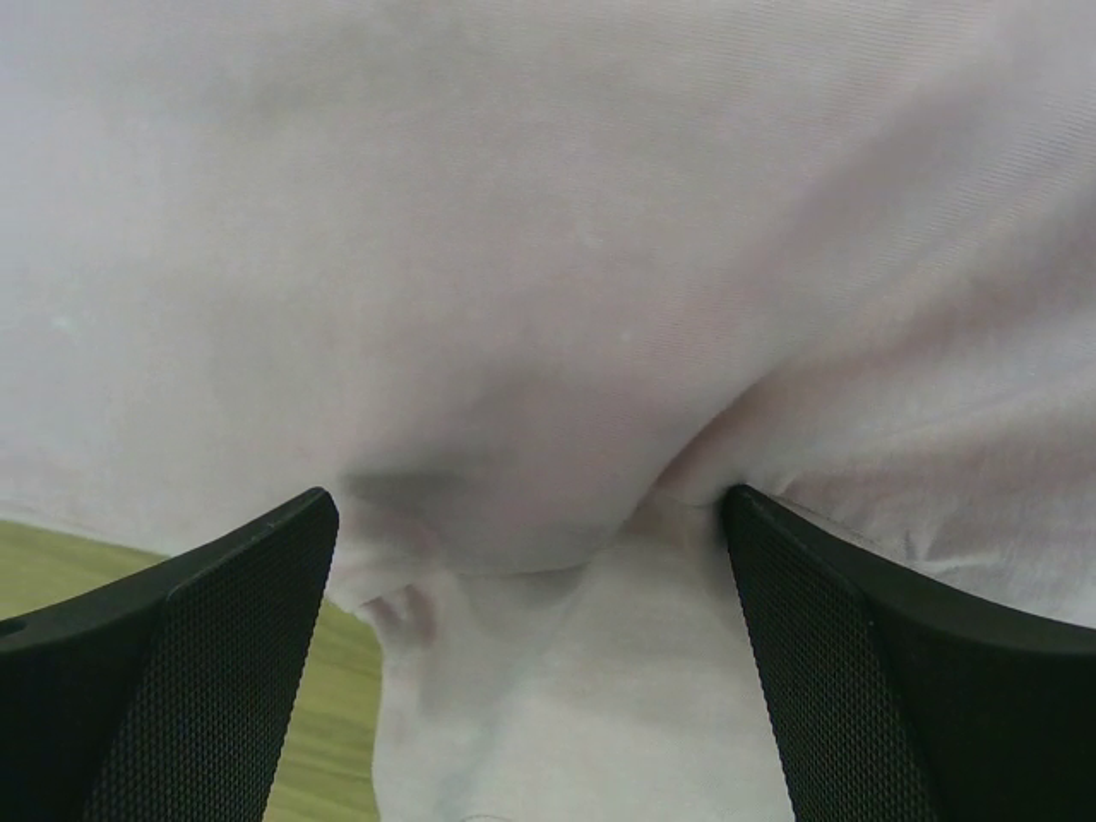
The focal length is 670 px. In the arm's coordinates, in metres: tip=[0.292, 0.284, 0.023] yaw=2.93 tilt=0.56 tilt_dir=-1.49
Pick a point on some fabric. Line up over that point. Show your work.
Fabric: at (523, 274)
Going straight down, the gripper lands at: (533, 485)
Error right in the image ≈ -0.001 m
Error up in the image ≈ 0.049 m
Image right, in the arm's axes = (cos(yaw), sin(yaw)) = (cos(2.93), sin(2.93)) = (-0.978, 0.210)
Image up, in the arm's axes = (-sin(yaw), cos(yaw)) = (-0.210, -0.978)
Move = error right × image right + error up × image up = -0.001 × (-0.978, 0.210) + 0.049 × (-0.210, -0.978) = (-0.009, -0.048) m
New position = tip + move = (0.292, 0.284) + (-0.009, -0.048) = (0.283, 0.236) m
Distance to move = √((-0.009)² + (-0.048)²) = 0.049 m
Lined up before the move (within 0.02 m)? 0.049 ≥ 0.02, so no
